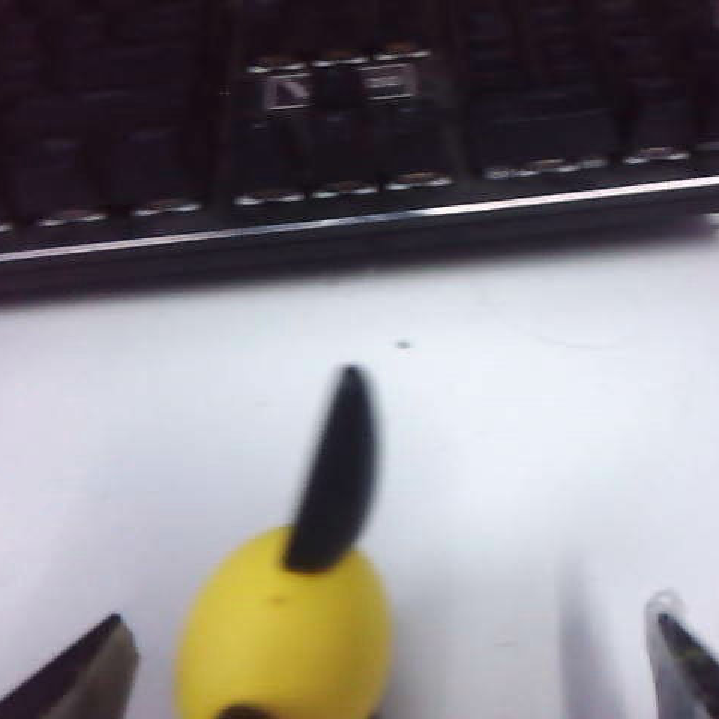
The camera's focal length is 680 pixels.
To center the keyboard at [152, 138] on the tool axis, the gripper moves 2.7 in left and 1.6 in up.
